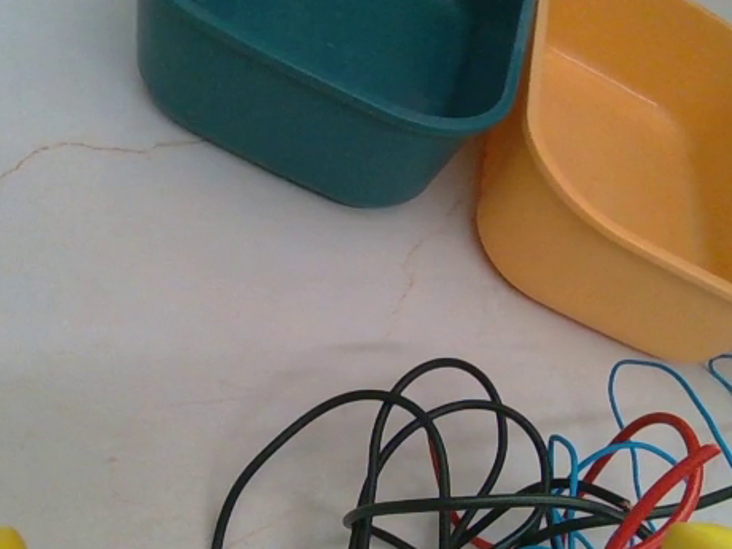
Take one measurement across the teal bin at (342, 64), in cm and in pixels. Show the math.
True size ≈ 15.6 cm
Edge pixels: (142, 75), (519, 75)
Apparent size = 519 − 142 = 377 px
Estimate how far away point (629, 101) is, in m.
0.413
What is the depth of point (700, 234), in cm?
35.8
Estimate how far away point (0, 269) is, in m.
0.211
